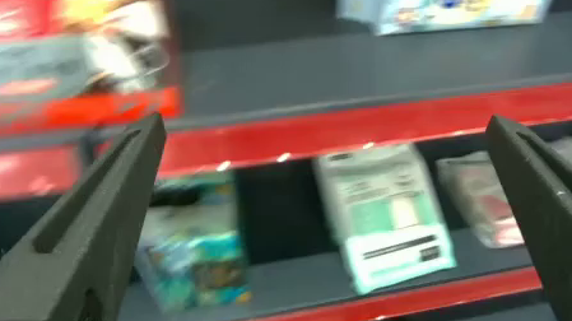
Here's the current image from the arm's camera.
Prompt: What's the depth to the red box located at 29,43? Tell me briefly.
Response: Its depth is about 32.5cm.

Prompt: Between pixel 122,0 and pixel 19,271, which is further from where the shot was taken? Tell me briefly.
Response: It would be pixel 122,0.

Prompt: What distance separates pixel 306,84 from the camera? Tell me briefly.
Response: It's roughly 42.2cm from the lens.

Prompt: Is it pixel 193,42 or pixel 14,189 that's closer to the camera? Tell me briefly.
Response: Pixel 14,189 is closer.

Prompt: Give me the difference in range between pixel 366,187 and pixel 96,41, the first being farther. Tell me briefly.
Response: That's about 40.1cm.

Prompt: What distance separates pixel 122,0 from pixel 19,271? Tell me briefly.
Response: Looks like 28.1cm.

